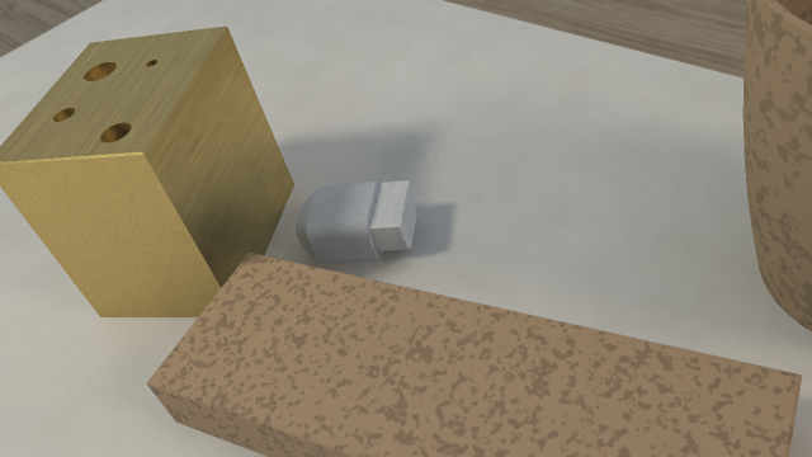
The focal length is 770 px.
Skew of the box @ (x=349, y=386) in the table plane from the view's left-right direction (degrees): 26°
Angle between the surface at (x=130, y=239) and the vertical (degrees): 0°
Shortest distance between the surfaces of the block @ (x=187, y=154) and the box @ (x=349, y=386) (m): 0.006 metres
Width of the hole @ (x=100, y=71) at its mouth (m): 0.011 metres
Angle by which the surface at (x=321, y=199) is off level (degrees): 1°
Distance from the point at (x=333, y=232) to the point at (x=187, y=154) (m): 0.054 metres
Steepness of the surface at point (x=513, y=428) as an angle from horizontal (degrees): 0°
